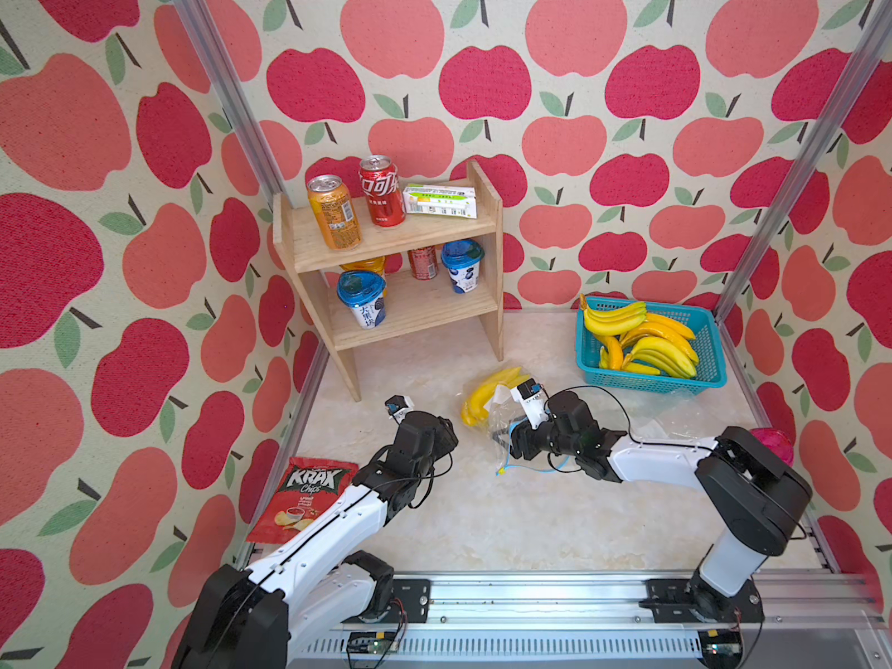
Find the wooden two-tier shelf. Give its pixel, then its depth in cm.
(413, 306), 95.5 cm
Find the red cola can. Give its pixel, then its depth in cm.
(379, 177), 70.2 cm
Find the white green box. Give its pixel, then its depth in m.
(457, 201), 0.775 m
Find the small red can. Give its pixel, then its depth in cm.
(424, 261), 95.4 cm
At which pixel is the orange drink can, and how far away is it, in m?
(329, 197), 0.654 m
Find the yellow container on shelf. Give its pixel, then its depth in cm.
(376, 265), 89.3 cm
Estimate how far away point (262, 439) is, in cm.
93.2
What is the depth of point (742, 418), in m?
1.009
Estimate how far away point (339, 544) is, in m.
0.508
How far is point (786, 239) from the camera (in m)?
0.991
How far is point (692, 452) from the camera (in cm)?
53.7
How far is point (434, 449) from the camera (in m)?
0.753
